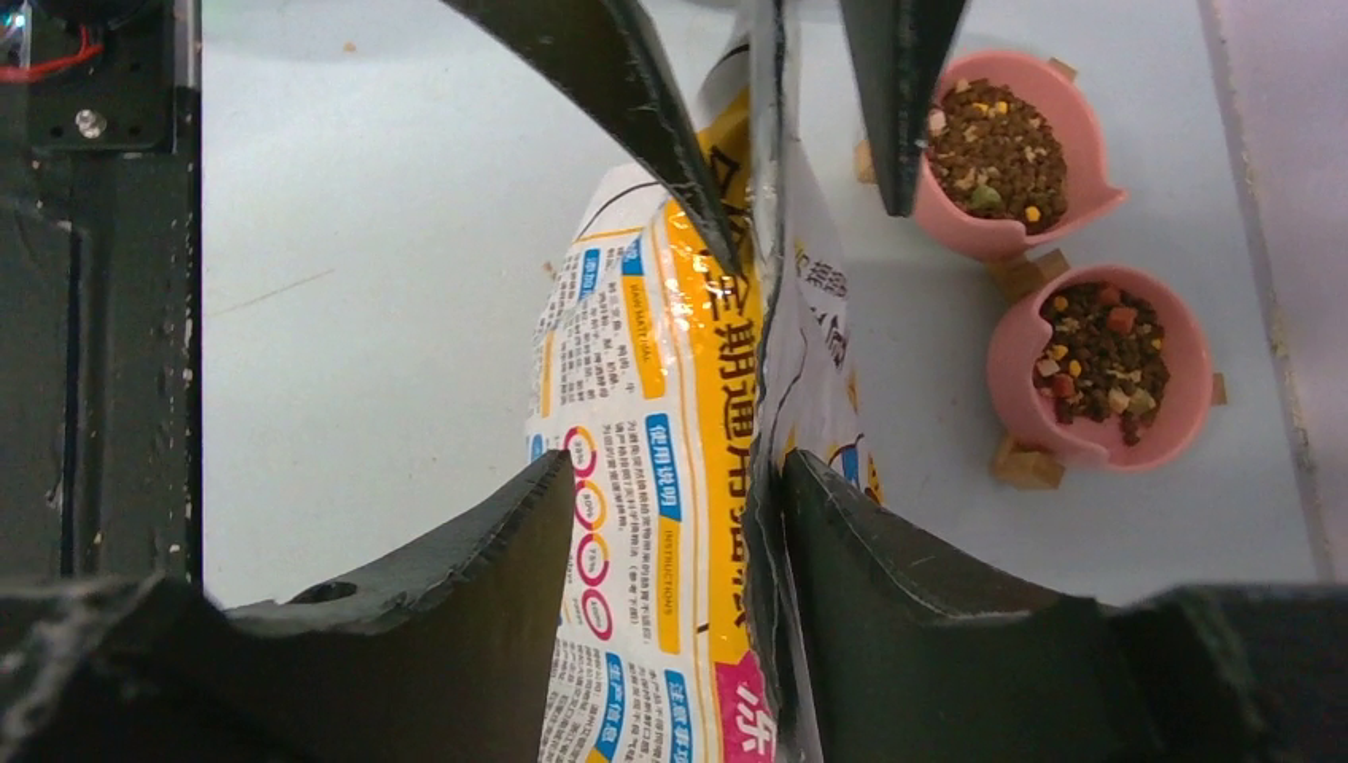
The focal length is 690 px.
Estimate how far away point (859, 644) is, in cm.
8.7
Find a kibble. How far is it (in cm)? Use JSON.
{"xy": [994, 150], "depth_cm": 43.4}
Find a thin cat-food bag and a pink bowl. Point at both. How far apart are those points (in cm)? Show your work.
Thin cat-food bag: at (647, 334), depth: about 21.8 cm
Pink bowl: at (1143, 457), depth: about 41.3 cm
Gap across the image: about 29.9 cm
Depth gap = 41.3 - 21.8 = 19.5 cm
Straight-line distance = sqrt(gap across the image^2 + depth gap^2) = sqrt(29.9^2 + 19.5^2) = 35.7 cm
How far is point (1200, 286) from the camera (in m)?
0.491
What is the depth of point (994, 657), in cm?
5.1
